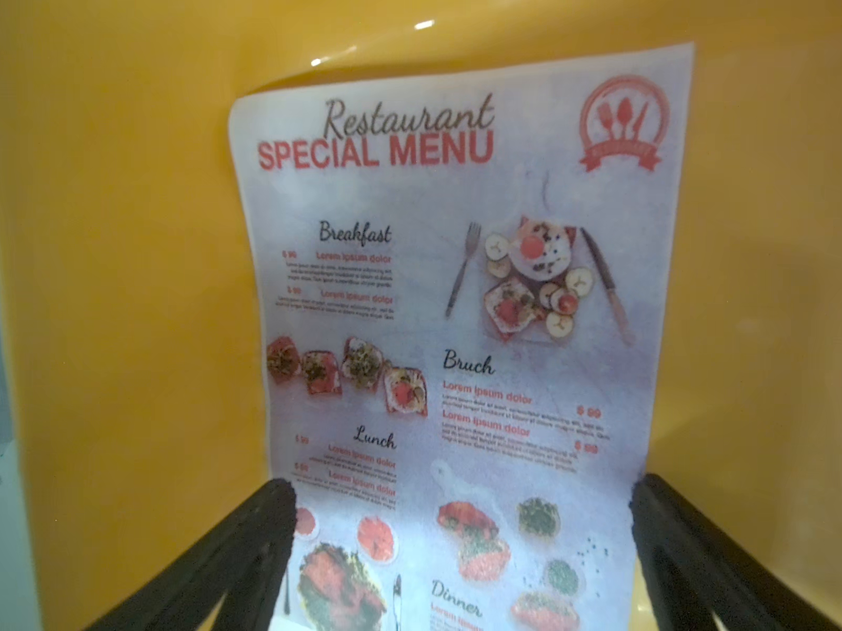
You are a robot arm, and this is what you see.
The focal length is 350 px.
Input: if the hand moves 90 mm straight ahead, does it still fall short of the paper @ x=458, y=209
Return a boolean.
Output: false
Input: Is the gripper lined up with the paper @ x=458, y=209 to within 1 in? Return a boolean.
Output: false
